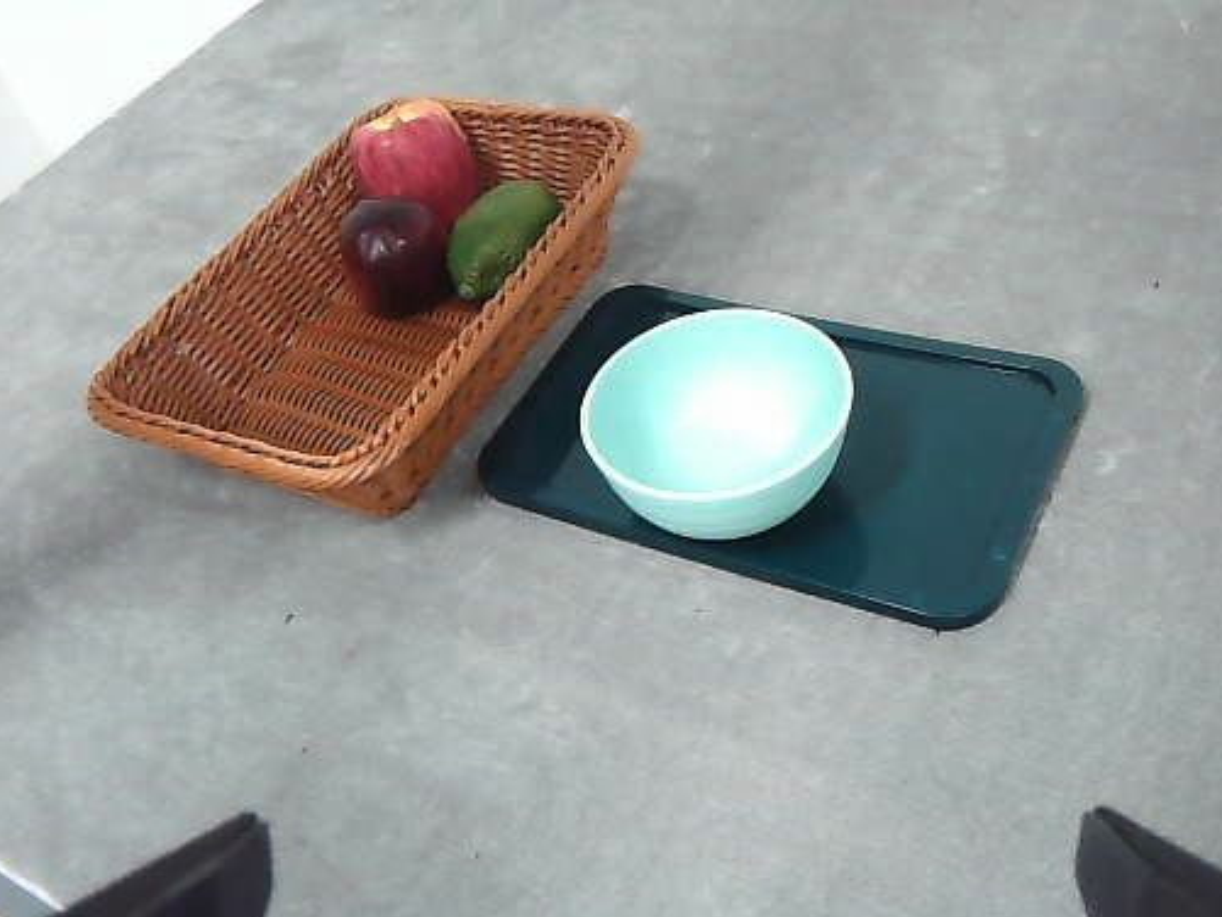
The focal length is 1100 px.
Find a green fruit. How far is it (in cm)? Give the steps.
Pixel: (501, 237)
Opposite edges: (452, 283), (541, 183)
Size in the image = sqrt((541 - 452)^2 + (283 - 183)^2) = 134 px
True size ≈ 7.5 cm
Depth = focal length * true size / size in the image = 1100 * 7.5 / 134 = 61.6 cm
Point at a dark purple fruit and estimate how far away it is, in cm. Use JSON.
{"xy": [389, 252], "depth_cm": 59.2}
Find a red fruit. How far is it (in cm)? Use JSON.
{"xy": [415, 152], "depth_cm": 62.1}
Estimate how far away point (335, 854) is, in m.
0.440
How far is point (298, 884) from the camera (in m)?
0.436
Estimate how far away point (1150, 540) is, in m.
0.465
